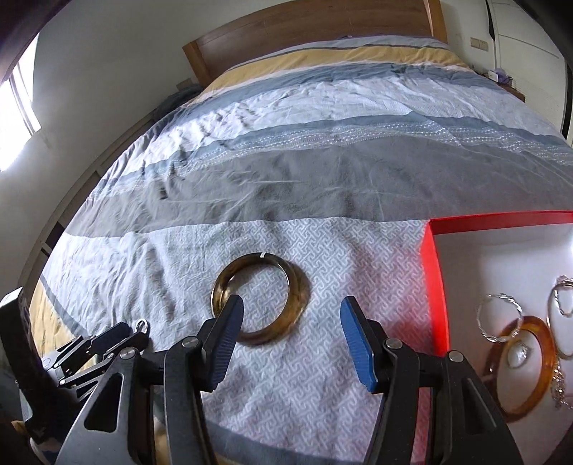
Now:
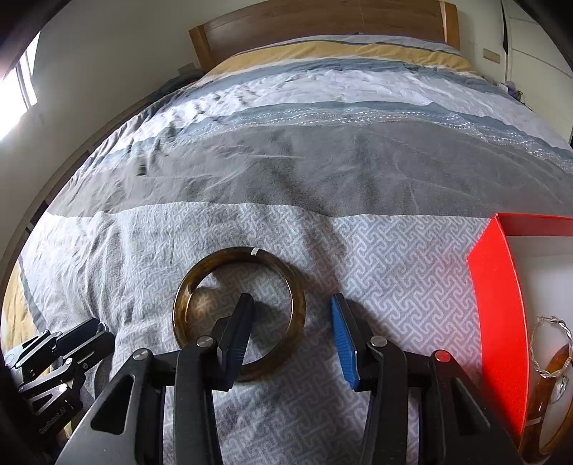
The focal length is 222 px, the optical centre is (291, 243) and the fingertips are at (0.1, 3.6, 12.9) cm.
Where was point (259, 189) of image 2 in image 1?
[266, 209]
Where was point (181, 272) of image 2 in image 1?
[212, 275]
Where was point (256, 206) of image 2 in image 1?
[264, 222]
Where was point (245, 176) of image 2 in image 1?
[255, 199]
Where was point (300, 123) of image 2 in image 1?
[296, 147]
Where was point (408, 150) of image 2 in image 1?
[382, 166]
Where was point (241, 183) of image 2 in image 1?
[252, 205]
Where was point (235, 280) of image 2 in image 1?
[253, 275]
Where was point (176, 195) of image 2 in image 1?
[203, 218]
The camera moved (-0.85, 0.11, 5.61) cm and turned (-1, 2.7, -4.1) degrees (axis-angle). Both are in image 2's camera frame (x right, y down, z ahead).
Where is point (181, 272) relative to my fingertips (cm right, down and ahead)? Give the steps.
Same point in image 1: (212, 275)
Lens distortion: too large to triangulate
Estimated depth: about 12.9 cm
Right of the camera: about -7.1 cm
Down from the camera: about 1.8 cm
From the fingertips = (right, down, depth) - fingertips = (-7.1, 1.8, 12.9) - (0.1, 3.6, 12.9) = (-7.2, -1.8, 0.0) cm
Between the fingers? no
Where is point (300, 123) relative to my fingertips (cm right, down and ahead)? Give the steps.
Same point in image 1: (296, 147)
Lens distortion: too large to triangulate
Estimated depth: about 23.8 cm
Right of the camera: about 1.1 cm
Down from the camera: about -14.4 cm
From the fingertips = (right, down, depth) - fingertips = (1.1, -14.4, 23.8) - (0.1, 3.6, 12.9) = (1.0, -18.0, 10.9) cm
Between the fingers? no
